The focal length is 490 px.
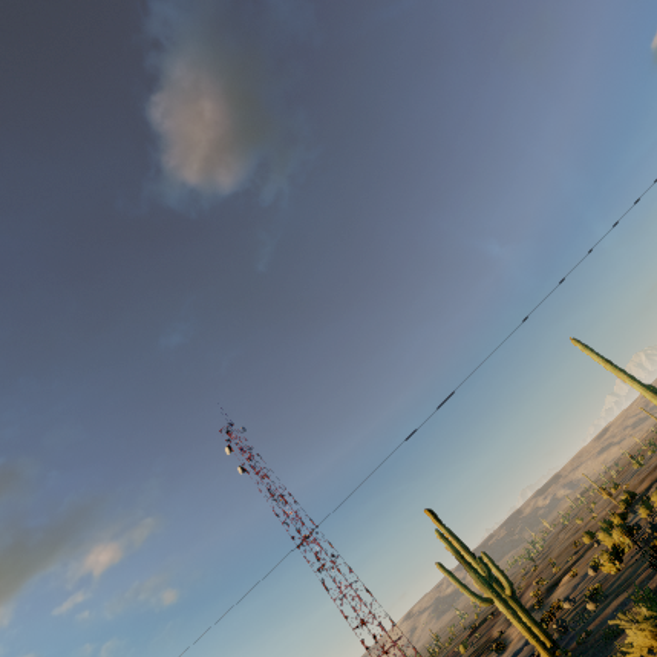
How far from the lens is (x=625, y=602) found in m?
24.5

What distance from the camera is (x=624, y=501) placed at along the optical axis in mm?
79431

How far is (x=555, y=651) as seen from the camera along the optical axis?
26.0m

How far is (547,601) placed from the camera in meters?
64.7

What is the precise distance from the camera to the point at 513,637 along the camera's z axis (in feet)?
188

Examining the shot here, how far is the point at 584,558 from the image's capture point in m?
69.2

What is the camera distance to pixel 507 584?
27.5 meters

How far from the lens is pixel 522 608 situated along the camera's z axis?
27.3 metres

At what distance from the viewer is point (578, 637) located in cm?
2423
